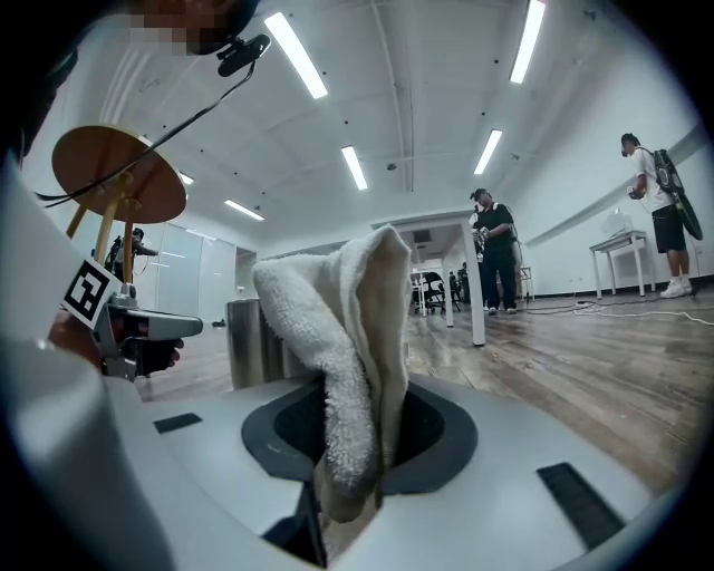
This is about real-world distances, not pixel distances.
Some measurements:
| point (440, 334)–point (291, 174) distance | 4.75 m |
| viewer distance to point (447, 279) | 1.50 m |
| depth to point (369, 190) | 4.52 m |
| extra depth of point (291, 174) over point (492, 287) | 1.83 m |
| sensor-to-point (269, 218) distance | 5.23 m |
